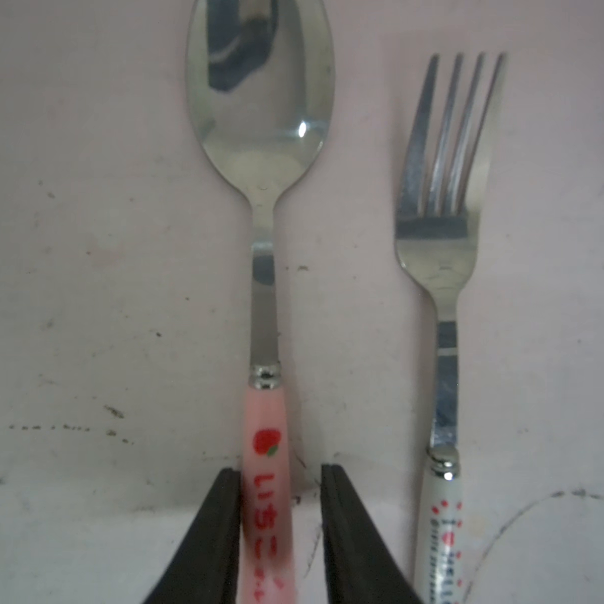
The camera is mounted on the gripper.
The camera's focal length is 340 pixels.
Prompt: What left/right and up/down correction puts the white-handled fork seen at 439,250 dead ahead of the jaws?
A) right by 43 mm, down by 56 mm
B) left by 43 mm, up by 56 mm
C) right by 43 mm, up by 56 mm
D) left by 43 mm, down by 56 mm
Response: C

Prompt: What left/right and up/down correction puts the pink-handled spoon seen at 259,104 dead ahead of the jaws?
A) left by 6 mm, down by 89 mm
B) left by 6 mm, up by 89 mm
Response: B

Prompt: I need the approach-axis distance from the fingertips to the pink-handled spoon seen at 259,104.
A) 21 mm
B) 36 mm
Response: B

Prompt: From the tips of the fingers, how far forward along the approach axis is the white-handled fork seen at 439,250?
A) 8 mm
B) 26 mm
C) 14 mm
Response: B

